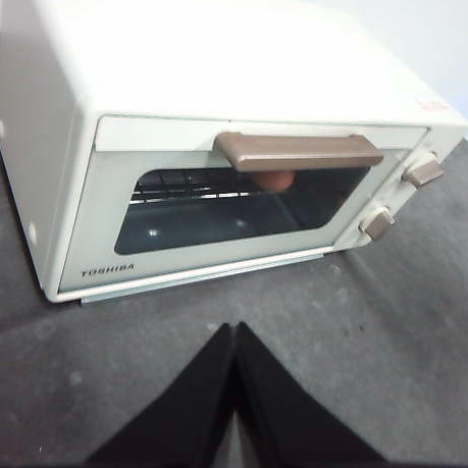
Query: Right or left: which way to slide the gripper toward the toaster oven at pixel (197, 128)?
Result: Confirmed: left.
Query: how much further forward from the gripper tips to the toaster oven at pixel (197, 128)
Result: 17.0 cm.
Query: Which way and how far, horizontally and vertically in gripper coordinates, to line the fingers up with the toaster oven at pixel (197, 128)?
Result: The gripper should go 2.3 cm to the left and 2.8 cm up.
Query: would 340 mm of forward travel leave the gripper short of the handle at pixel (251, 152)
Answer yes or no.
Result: no
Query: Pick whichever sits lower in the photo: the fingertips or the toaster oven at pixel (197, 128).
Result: The fingertips are lower in the photo.
